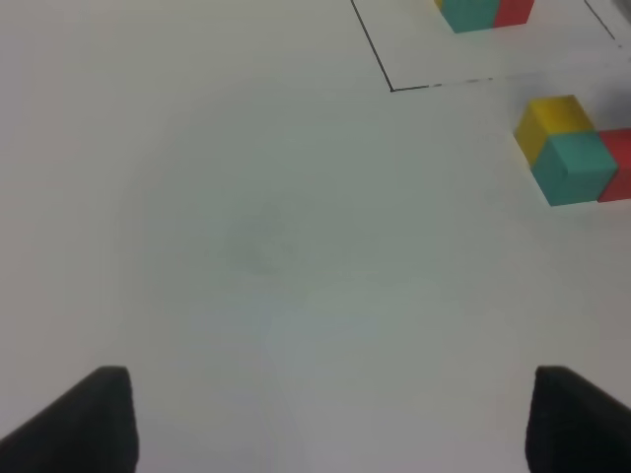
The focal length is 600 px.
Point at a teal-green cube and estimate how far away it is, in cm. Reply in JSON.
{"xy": [575, 168], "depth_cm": 44.3}
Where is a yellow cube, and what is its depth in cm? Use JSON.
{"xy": [550, 115], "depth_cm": 47.1}
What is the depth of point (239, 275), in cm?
41.9
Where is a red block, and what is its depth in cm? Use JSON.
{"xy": [616, 140], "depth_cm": 45.4}
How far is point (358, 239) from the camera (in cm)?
44.1
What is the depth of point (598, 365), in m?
0.391
